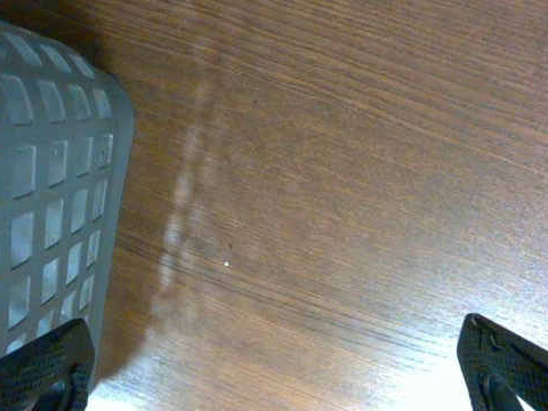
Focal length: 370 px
Which is nearest the camera out of pixel (1, 204) and pixel (425, 228)?
Pixel (1, 204).

Report the depth value at pixel (210, 55).
Around 25.5 centimeters.

What distance is pixel (110, 248) from the camera at?
Around 30.0 centimeters.

Give me the difference in range between pixel (128, 179) and pixel (516, 33), the first being farther.
Around 7.6 centimeters.

Not the pixel distance, the real one: how far is pixel (210, 55) from pixel (425, 228)?
Around 19.1 centimeters.

what depth is pixel (27, 101) at
Around 16.3 centimeters.

